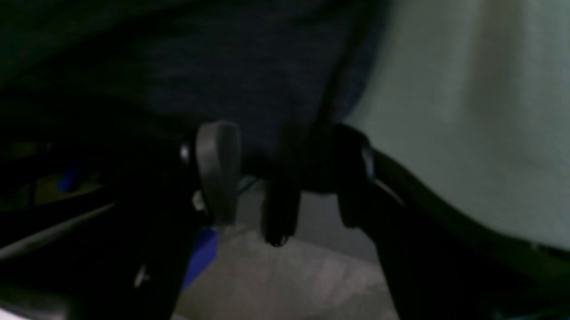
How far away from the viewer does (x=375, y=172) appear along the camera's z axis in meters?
0.08

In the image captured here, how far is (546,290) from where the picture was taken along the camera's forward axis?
41 millimetres

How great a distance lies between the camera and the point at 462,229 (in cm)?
5.5

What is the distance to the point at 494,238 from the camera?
0.172 ft

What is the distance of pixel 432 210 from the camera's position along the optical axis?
61mm

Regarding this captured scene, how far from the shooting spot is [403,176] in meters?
0.07

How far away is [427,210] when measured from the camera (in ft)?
0.20

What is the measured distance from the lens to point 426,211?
0.201 feet

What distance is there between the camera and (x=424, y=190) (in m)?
0.07
